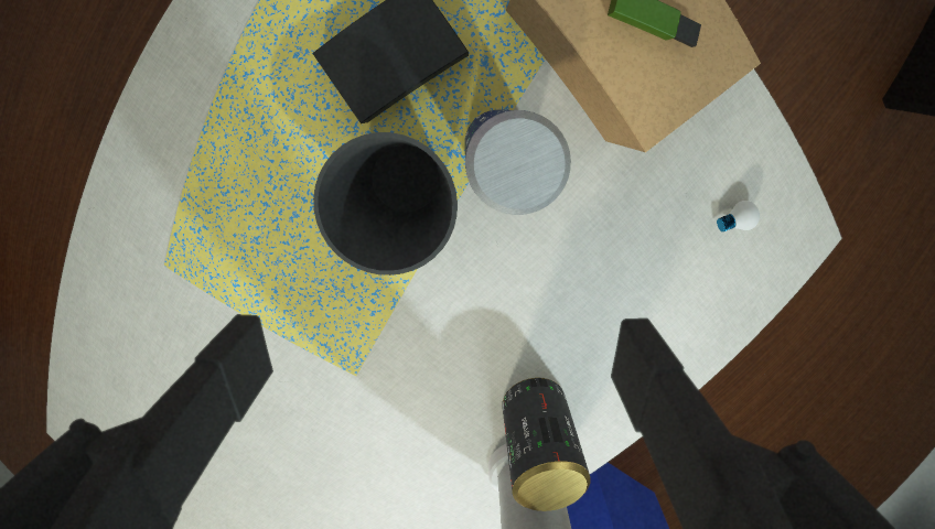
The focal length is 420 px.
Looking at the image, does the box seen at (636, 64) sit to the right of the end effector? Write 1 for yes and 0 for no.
1

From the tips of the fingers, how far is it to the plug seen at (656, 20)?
23 centimeters

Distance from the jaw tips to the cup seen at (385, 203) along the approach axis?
23 centimeters

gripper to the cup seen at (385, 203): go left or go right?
left

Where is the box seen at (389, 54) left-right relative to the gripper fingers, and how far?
left by 5 centimeters

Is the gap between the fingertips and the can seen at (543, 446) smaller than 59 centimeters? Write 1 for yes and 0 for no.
1

